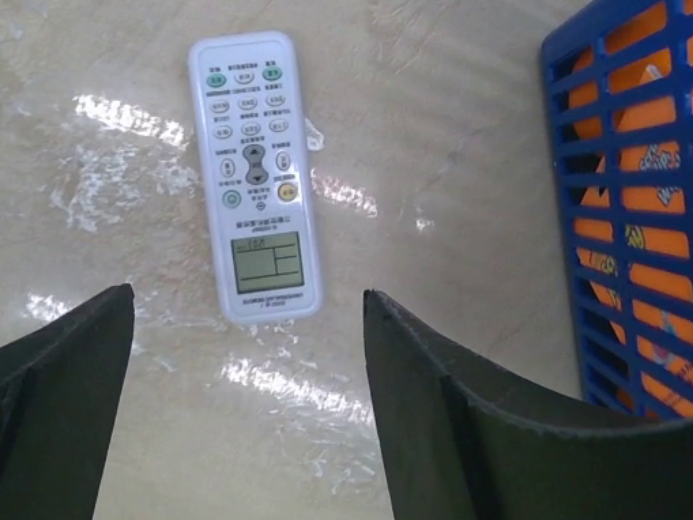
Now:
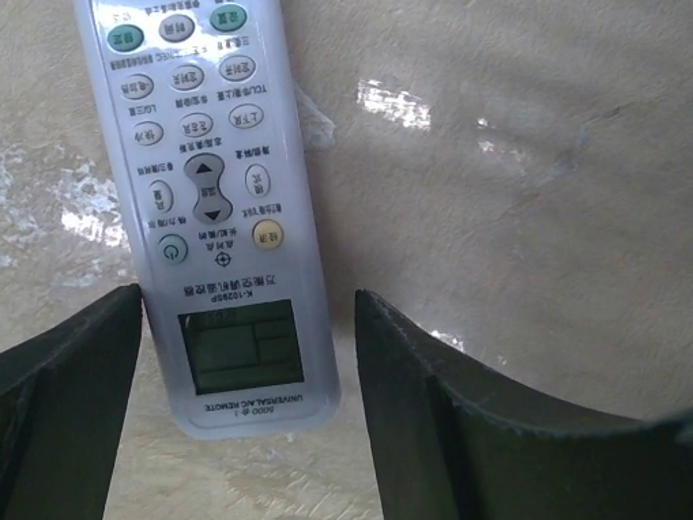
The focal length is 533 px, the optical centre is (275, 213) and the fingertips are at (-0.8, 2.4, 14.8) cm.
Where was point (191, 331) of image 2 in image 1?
[237, 251]
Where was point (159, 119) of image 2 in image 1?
[231, 124]
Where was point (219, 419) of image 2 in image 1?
[251, 310]
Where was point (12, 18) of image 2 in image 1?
[138, 71]
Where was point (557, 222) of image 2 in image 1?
[450, 195]
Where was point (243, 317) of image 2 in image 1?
[268, 243]
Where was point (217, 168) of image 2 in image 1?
[261, 152]
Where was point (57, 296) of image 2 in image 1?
[148, 242]
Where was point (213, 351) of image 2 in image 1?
[249, 265]
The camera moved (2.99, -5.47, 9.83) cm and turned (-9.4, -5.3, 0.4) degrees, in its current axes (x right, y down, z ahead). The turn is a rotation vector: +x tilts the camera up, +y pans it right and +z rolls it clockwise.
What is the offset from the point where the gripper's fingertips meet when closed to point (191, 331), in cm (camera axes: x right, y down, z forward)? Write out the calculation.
Match in image 1: (237, 251)
Lens distortion: small
With the camera's turn undone = (237, 251) rotated by (9.4, 5.3, -0.4) degrees = (286, 163)
Shift in y = 163 - 331 = -168 px
Pixels from centre = 163 - 213 = -50 px
Depth = (focal length * move down - pixels from centre * move ahead) / shift = (533 * (-5.47) - (-50) * 9.83) / (-168) = (-2915.51 - (-491.5)) / (-168) = -2424.01 / (-168) = 14.4 cm
Right of the camera = (x - centre x) * depth / focal length = (191 - 275) * 14.4 / 533 = -2.3 cm
Down from the camera = (y - centre y) * depth / focal length = (331 - 213) * 14.4 / 533 = 3.2 cm
Offset = (right, down, depth) - fingertips = (-2.3, 3.2, 14.4) - (-0.8, 2.4, 14.8) = (-1.5, 0.8, -0.4) cm
Between the fingers? yes
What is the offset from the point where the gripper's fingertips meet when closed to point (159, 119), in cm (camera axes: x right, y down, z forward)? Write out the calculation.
Match in image 1: (231, 124)
Lens distortion: small
With the camera's turn undone = (231, 124) rotated by (9.4, 5.3, -0.4) degrees = (279, 31)
Shift in x = 279 - 159 = 120 px
Pixels from centre = 279 - 275 = 4 px
Depth = (focal length * move right - pixels from centre * move ahead) / shift = (533 * 2.99 - 4 * 9.83) / 120 = (1593.67 - 39.32) / 120 = 1554.35 / 120 = 13.0 cm
Right of the camera = (x - centre x) * depth / focal length = (159 - 275) * 13.0 / 533 = -2.8 cm
Down from the camera = (y - centre y) * depth / focal length = (119 - 213) * 13.0 / 533 = -2.3 cm
Offset = (right, down, depth) - fingertips = (-2.8, -2.3, 13.0) - (-0.8, 2.4, 14.8) = (-2.0, -4.7, -1.8) cm
Between the fingers? no
